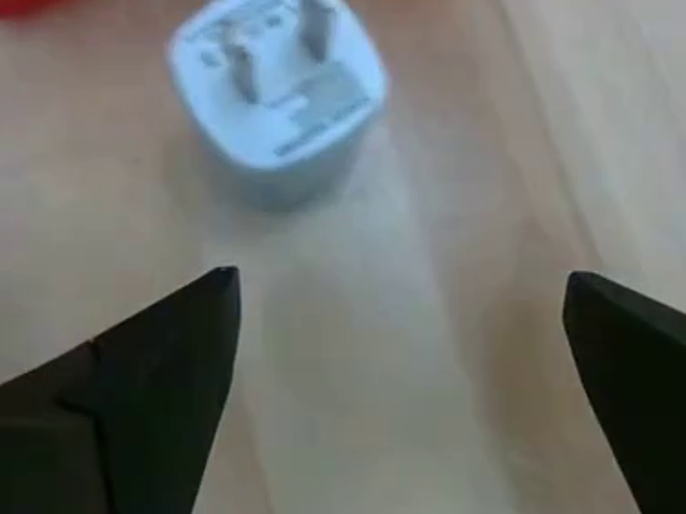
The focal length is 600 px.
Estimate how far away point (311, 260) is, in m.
0.123
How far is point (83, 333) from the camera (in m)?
0.115
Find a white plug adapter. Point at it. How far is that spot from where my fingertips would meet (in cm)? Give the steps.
Where the fingertips would meet: pixel (406, 295), depth ≈ 10.9 cm
White plug adapter: pixel (280, 85), depth ≈ 9.2 cm
Ahead = object depth - fingertip depth = 9.2 - 10.9 = -1.7 cm
Right of the fingertips ≈ -2.1 cm
Down from the fingertips ≈ -3.5 cm
Distance = √(ahead² + right² + down²) = √((-1.7)² + (-2.1)² + (-3.5)²) = 4.4 cm
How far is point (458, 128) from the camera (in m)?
0.132
